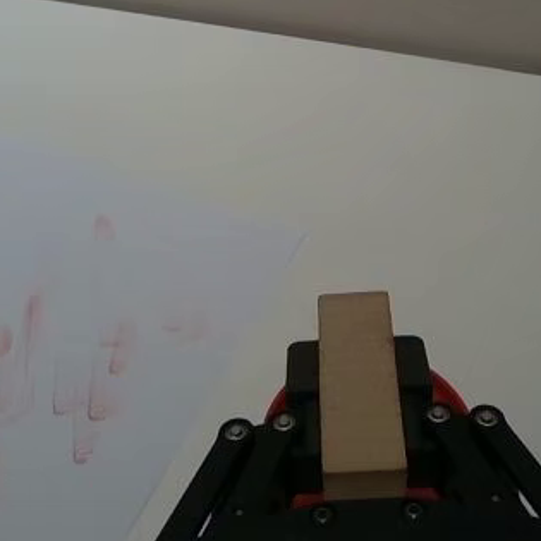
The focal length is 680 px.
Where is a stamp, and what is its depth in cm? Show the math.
Pixel: (359, 387)
Endpoints: (319, 397), (400, 393)
Span in pixels = √((400 - 319)² + (397 - 393)²) = 81 px
Physical span ≈ 1.8 cm
Depth = focal length × physical span / span in pixels = 680 × 1.8 / 81 = 15.1 cm
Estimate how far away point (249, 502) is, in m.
0.123
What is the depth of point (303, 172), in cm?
30.1
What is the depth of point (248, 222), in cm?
28.1
